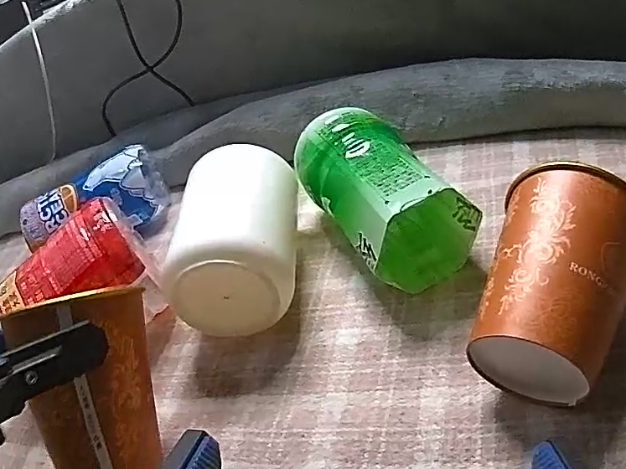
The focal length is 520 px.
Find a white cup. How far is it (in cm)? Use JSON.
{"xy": [230, 264], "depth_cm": 23.9}
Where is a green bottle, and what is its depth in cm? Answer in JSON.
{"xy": [411, 225], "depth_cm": 24.0}
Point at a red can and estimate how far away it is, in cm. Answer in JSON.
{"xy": [95, 248], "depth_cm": 25.8}
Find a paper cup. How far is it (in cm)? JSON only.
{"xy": [575, 237], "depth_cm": 18.7}
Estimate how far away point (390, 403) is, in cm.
23.2
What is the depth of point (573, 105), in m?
0.314
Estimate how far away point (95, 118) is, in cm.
43.9
